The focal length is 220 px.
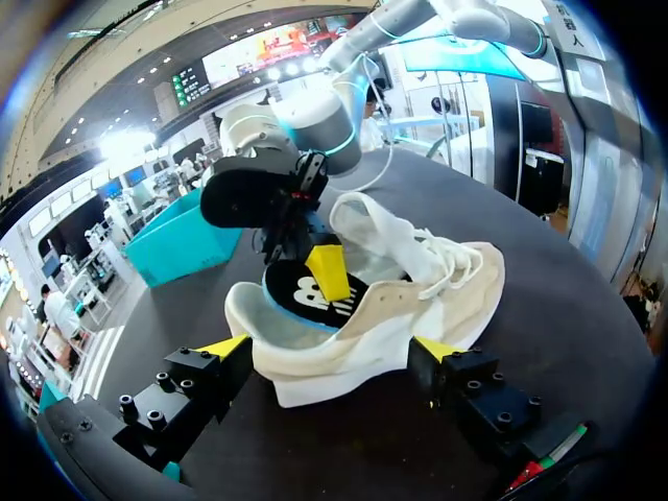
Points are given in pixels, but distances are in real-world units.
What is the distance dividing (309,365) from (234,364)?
0.250 feet

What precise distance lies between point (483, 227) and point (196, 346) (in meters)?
0.51

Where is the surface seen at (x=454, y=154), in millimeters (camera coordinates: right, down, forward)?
(1122, -920, 1641)

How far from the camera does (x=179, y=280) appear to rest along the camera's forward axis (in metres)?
0.45

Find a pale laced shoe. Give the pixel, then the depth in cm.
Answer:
(418,303), 14.7 cm

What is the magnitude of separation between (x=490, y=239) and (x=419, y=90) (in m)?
4.43

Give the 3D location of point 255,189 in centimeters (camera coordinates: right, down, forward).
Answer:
(-6.8, -5.9, 18.2)

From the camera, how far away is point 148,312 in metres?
0.37

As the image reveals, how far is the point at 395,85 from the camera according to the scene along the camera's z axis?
3782mm

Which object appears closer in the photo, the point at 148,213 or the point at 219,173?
the point at 219,173

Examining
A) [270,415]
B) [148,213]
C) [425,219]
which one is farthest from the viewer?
[148,213]

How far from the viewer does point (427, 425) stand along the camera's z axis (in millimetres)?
134

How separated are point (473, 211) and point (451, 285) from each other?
29.8 cm

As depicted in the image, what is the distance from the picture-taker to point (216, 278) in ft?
1.33

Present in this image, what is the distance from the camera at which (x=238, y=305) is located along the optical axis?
0.15 meters

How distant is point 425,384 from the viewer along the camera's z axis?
3.02 inches

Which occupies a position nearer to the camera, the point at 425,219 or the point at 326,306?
the point at 326,306

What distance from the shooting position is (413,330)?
6.04 inches
